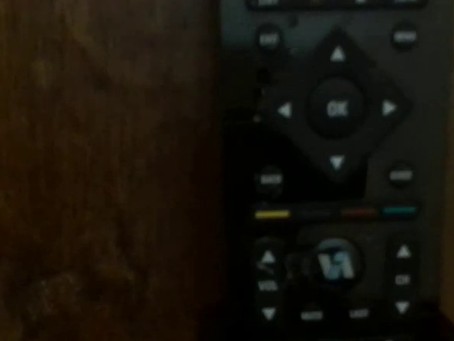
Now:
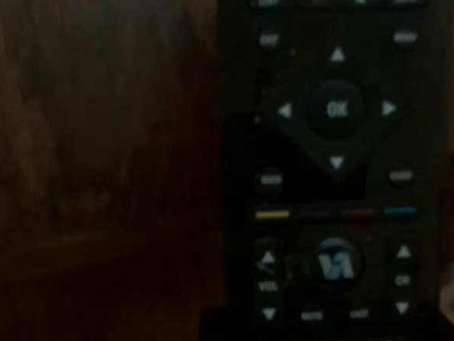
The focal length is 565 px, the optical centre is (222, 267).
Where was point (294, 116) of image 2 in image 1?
moved
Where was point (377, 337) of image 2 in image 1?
moved
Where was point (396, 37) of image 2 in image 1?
moved
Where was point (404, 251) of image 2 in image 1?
moved
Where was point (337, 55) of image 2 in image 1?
moved
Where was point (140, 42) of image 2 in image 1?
out of view
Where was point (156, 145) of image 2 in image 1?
out of view
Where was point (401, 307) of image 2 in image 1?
moved
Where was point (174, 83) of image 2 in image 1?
out of view
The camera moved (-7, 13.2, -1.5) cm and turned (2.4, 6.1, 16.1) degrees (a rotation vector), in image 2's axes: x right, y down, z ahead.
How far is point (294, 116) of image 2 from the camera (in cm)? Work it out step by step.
Same point in image 1: it moved, so can't triangulate
Depth by eye ≈ 13.5 cm
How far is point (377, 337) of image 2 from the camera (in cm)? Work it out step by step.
Same point in image 1: it moved, so can't triangulate
Depth by eye ≈ 14.7 cm
